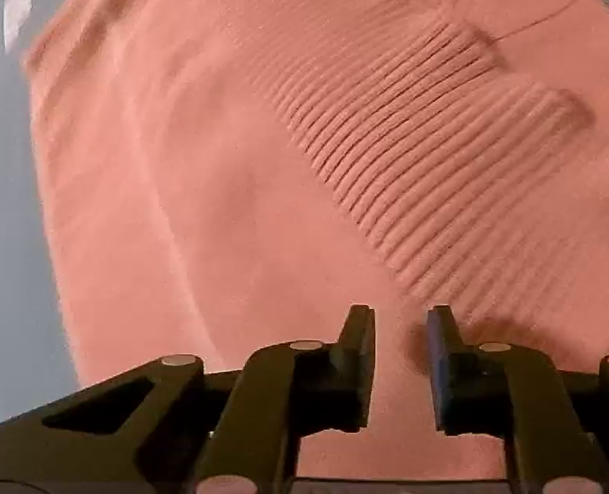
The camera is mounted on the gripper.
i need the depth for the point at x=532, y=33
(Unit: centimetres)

14.4 centimetres

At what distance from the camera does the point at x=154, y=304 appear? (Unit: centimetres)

19.3 centimetres

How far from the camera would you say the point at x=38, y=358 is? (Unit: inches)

8.7 inches

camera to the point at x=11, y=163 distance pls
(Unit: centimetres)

29.1 centimetres

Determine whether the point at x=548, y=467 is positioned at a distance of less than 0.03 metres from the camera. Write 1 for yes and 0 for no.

0

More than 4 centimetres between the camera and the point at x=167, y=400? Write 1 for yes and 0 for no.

1

